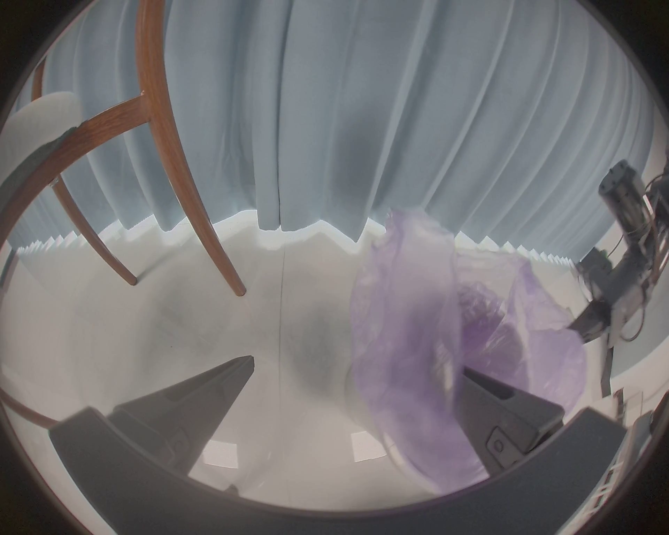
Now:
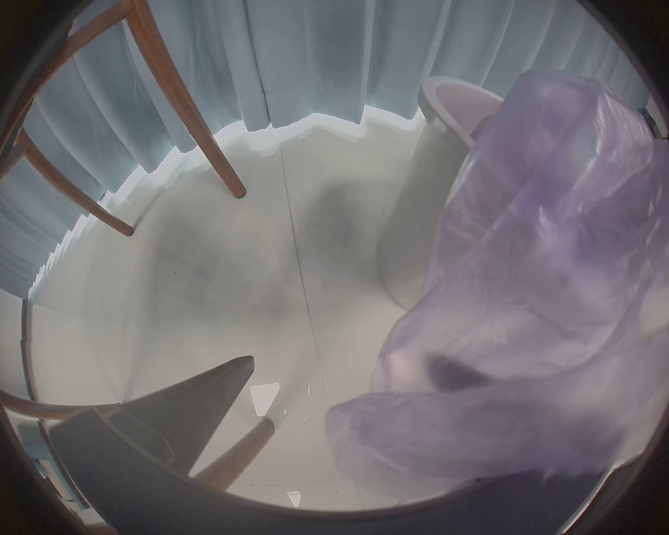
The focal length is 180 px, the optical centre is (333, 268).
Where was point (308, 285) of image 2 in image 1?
[283, 394]
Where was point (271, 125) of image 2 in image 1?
[280, 228]
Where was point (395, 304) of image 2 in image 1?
[352, 422]
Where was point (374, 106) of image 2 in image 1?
[375, 220]
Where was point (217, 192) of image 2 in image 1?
[220, 281]
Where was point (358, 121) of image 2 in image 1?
[356, 238]
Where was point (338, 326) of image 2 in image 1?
[301, 431]
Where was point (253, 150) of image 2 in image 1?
[260, 246]
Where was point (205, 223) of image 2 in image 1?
[205, 309]
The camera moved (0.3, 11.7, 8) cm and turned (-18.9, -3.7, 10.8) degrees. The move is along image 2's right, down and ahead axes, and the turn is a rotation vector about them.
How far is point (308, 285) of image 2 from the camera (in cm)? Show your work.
In image 1: (283, 394)
Lens distortion: too large to triangulate
Estimated depth ≈ 28.3 cm
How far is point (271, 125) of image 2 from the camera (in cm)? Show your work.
In image 1: (280, 228)
Lens distortion: too large to triangulate
Estimated depth ≈ 36.8 cm
